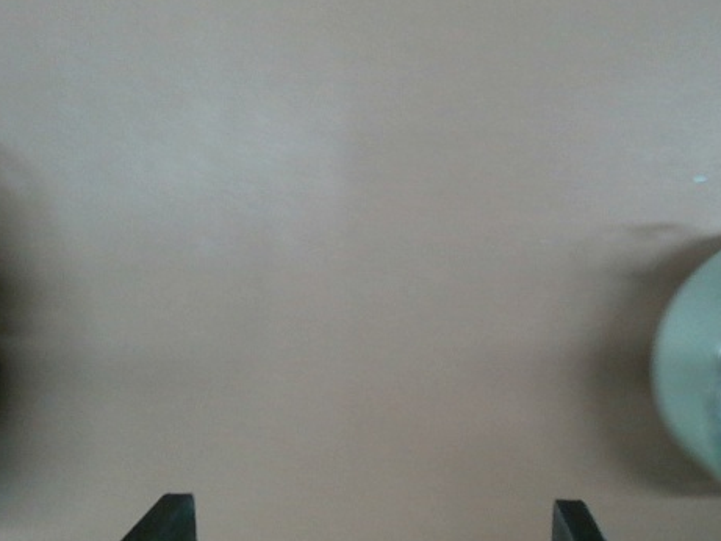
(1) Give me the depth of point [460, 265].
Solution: 22.6 in
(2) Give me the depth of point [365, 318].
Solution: 23.2 in
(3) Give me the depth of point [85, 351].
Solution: 24.7 in
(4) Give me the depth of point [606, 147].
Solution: 21.5 in
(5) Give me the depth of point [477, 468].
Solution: 23.3 in
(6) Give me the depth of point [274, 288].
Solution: 23.5 in
